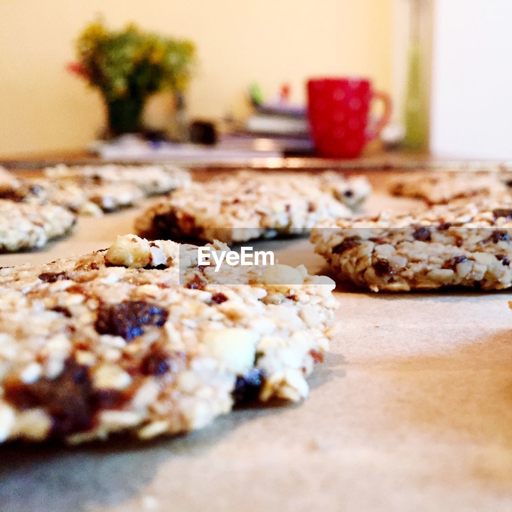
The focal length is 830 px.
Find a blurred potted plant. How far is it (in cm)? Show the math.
Position in the image: (131, 69)
Opposite edges: (67, 67), (190, 73)
Size in pixels = √((190 − 67)² + (73 − 67)²) = 123 px
True size ≈ 17.7 cm
Depth = focal length × true size / size in pixels = 830 × 17.7 / 123 = 119.4 cm
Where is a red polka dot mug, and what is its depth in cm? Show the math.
Position in the image: (343, 115)
Opposite edges: (340, 78), (347, 157)
Size in pixels = √((347 − 340)² + (157 − 78)²) = 79 px
True size ≈ 10.5 cm
Depth = focal length × true size / size in pixels = 830 × 10.5 / 79 = 110.3 cm
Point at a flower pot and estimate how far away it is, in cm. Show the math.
Position in the image: (125, 115)
Opposite edges: (111, 134), (139, 98)
Size in pixels = √((139 − 111)² + (134 − 98)²) = 46 px
True size ≈ 6.8 cm
Depth = focal length × true size / size in pixels = 830 × 6.8 / 46 = 122.7 cm
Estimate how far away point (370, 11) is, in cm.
133.2
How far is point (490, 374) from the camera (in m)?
0.514
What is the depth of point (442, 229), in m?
0.626
